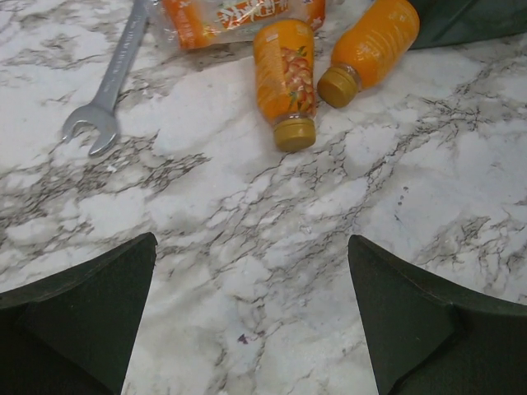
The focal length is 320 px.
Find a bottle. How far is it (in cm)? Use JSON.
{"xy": [372, 47], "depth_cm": 31.4}
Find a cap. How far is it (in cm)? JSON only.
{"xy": [338, 86], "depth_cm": 32.0}
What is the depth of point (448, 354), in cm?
6.9
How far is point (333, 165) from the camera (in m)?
0.337
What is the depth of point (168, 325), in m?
0.274
